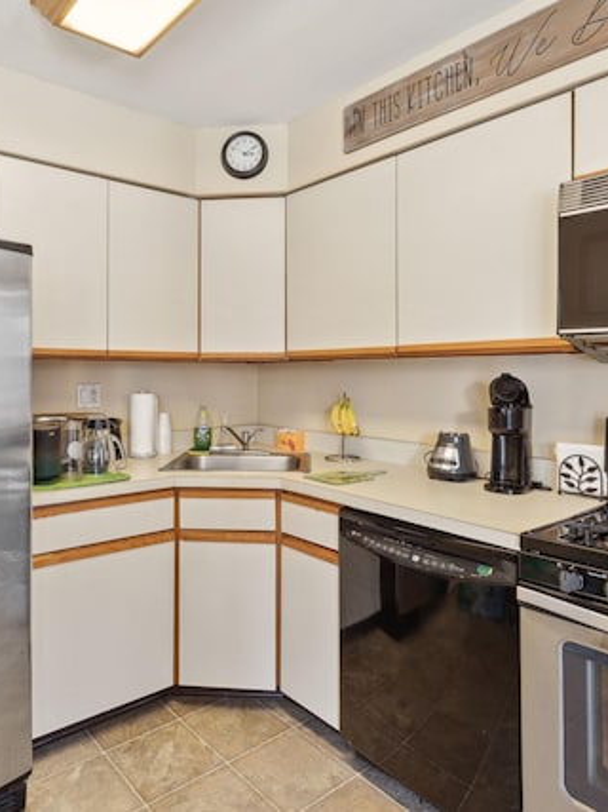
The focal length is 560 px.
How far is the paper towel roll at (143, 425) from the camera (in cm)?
252.1
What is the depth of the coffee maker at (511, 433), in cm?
178.6
